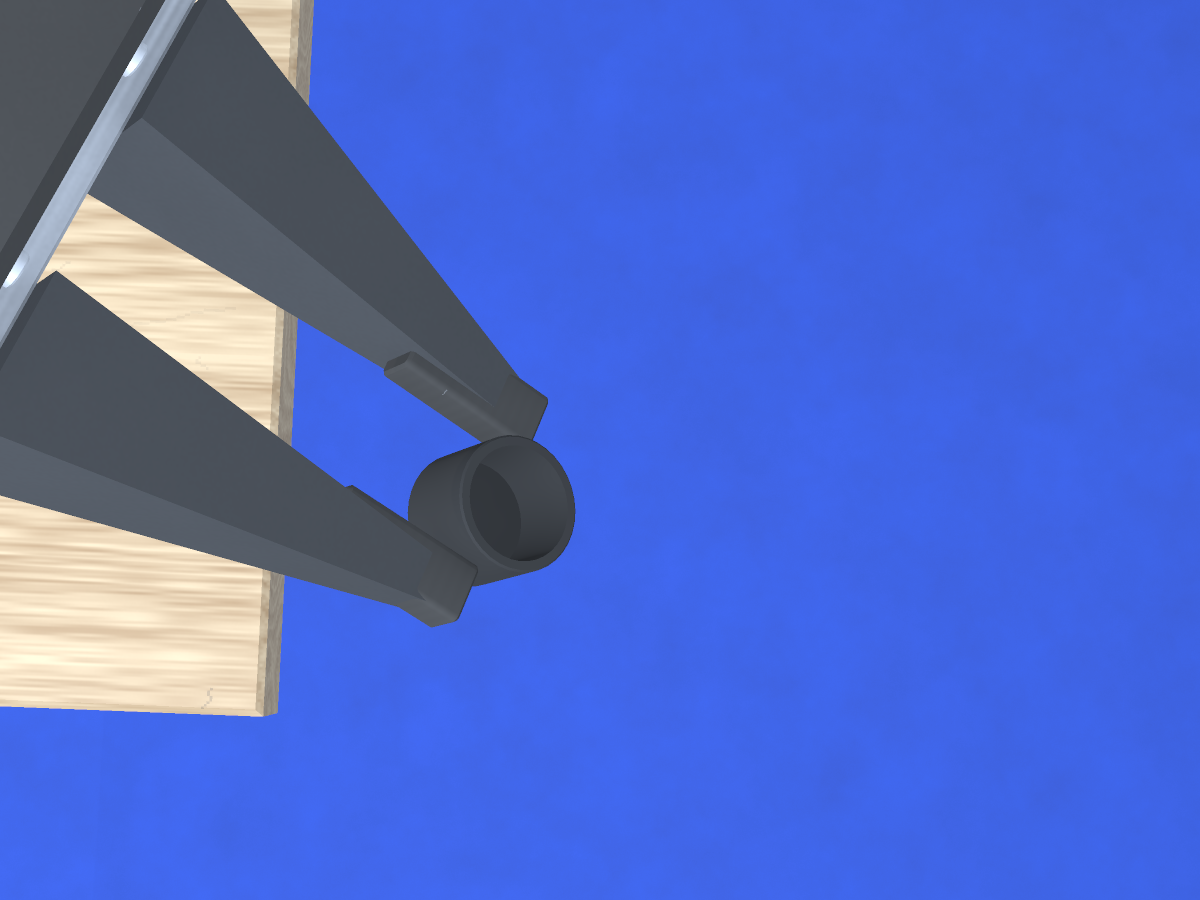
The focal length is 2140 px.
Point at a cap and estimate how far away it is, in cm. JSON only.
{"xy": [497, 506], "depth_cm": 32.2}
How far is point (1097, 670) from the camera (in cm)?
153.4
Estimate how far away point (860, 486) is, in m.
1.546
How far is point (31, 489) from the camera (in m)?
0.279
